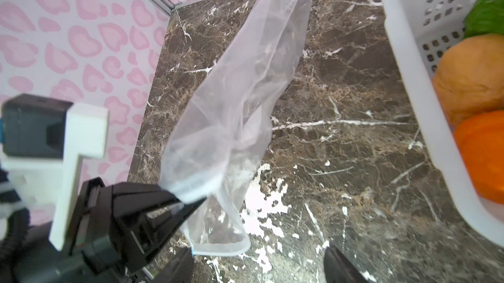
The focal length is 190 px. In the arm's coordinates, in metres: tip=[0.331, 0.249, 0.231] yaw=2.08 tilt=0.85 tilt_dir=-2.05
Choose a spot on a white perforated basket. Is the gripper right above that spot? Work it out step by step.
White perforated basket: pixel (426, 8)
Going straight down, the gripper lands at: (334, 214)
Gap right in the image ≈ 0.132 m
Gap up in the image ≈ 0.234 m
Image right, in the arm's axes = (cos(yaw), sin(yaw)) = (cos(2.08), sin(2.08)) = (-0.487, 0.873)
Image up, in the arm's axes = (-sin(yaw), cos(yaw)) = (-0.873, -0.487)
Move = gap right × image right + gap up × image up = 0.132 × (-0.487, 0.873) + 0.234 × (-0.873, -0.487) = (-0.269, 0.001) m
New position = tip + move = (0.331, 0.249) + (-0.269, 0.001) = (0.062, 0.250) m
Distance to move = √((-0.269)² + 0.001²) = 0.269 m
Lined up (within 0.02 m)? 0.269 ≥ 0.02, so no
